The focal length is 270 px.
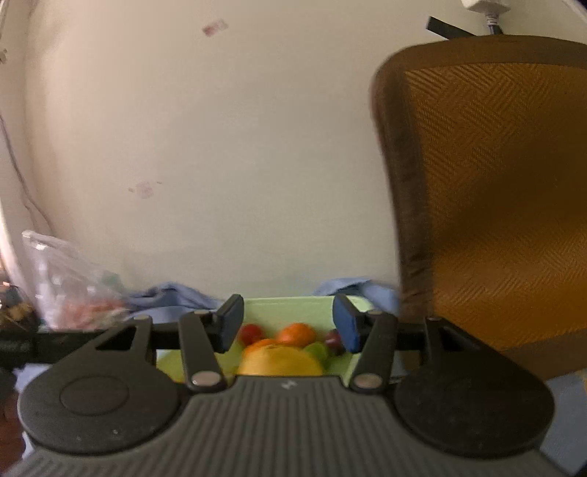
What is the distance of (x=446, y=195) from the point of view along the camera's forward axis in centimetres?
23.6

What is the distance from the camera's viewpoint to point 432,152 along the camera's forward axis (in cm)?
22.6

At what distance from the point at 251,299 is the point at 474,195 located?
0.908 feet

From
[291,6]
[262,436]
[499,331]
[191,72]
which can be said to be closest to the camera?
[262,436]

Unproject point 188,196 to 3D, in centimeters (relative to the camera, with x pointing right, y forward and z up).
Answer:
(-14.3, 38.2, 5.6)

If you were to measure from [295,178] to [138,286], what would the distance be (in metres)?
0.41

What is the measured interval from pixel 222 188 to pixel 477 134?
312 millimetres

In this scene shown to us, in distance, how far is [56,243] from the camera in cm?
34.8

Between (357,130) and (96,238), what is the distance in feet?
1.89

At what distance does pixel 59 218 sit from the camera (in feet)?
1.86

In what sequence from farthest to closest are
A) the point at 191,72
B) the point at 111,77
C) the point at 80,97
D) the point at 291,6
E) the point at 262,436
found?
the point at 80,97, the point at 111,77, the point at 191,72, the point at 291,6, the point at 262,436

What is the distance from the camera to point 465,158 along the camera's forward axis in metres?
0.21

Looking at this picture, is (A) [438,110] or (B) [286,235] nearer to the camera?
(A) [438,110]

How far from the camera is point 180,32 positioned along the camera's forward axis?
29.2cm

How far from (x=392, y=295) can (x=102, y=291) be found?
1.587ft

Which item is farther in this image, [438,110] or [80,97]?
[80,97]

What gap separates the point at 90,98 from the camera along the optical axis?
39.3 centimetres

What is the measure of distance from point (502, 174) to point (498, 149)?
2.5cm

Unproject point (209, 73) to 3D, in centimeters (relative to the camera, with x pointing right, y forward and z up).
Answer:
(-10.1, 30.3, 21.1)

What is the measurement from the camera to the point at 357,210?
30.2cm

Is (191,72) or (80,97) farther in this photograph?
(80,97)

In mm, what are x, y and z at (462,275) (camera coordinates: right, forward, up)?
(189, 249, -43)

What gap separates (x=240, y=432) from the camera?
0.133 feet
